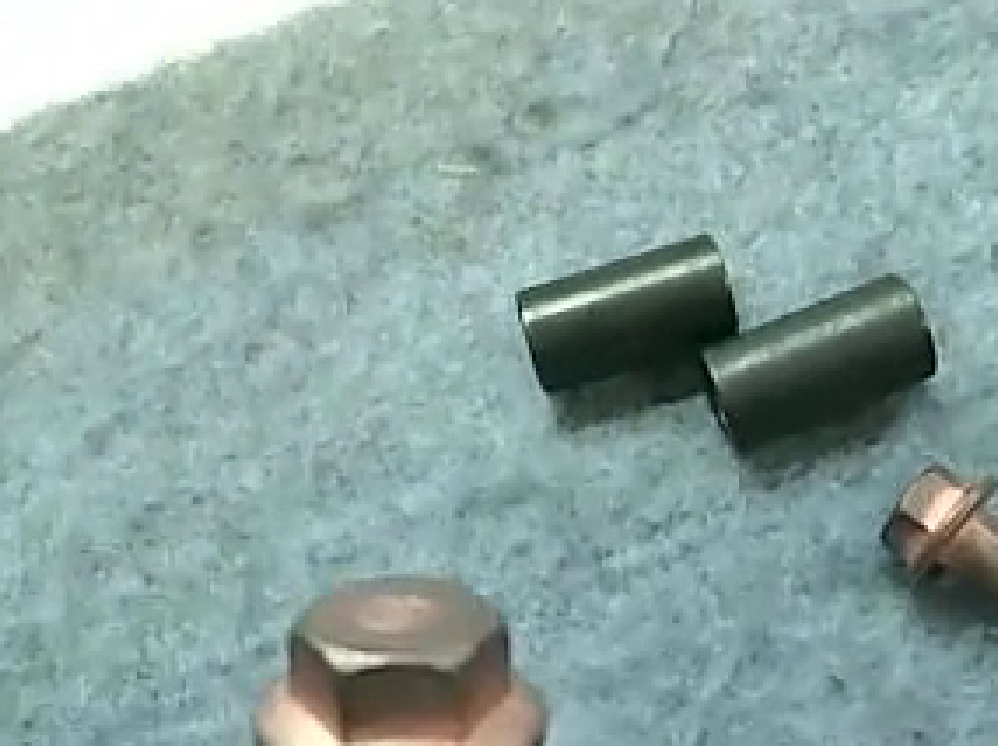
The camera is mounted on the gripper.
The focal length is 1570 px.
Prompt: What is the true length of the dark cylinder seen at (852, 348), not its size in pixels? Use meters. Reply in plain English.
Response: The maximum extent of the dark cylinder seen at (852, 348) is roughly 0.035 m.

Prompt: Estimate how far the copper bolt seen at (940, 530) lies from the dark cylinder seen at (852, 348) in the physical scene. Use meters. Reply in plain English.
Response: Between the dark cylinder seen at (852, 348) and the copper bolt seen at (940, 530), the distance is 0.033 m.

Prompt: How far does the dark cylinder seen at (852, 348) lie from the point of view of this shot? Use meters. Reply in plain English.
Response: Measured from the camera, the dark cylinder seen at (852, 348) is 0.247 m away.

Prompt: How broad is the dark cylinder seen at (852, 348)? Use meters. Reply in plain English.
Response: Width-wise, the dark cylinder seen at (852, 348) comes in at 0.018 m.

